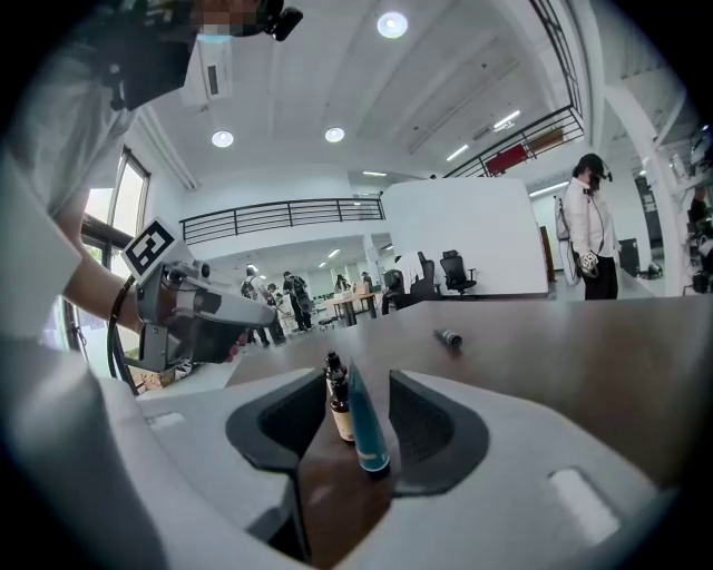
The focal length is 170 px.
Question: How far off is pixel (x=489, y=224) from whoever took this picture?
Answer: 2.56 m

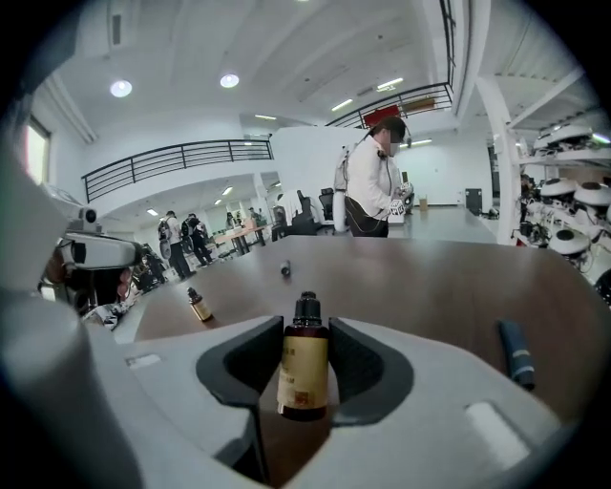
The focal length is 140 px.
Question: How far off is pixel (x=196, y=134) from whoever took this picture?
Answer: 3.04 m

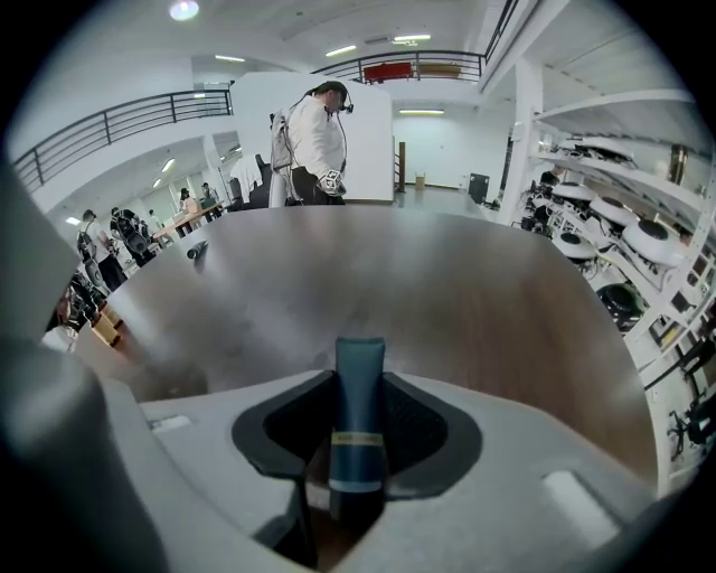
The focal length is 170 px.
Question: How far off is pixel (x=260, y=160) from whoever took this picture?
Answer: 1.48 m

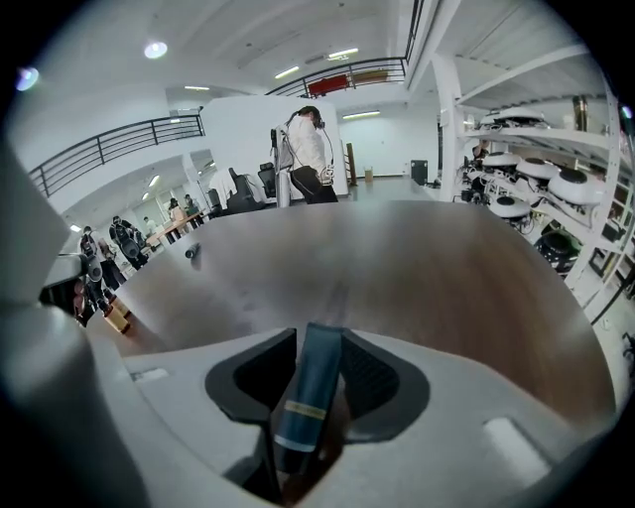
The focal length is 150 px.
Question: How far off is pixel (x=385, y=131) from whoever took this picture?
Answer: 3.68 m

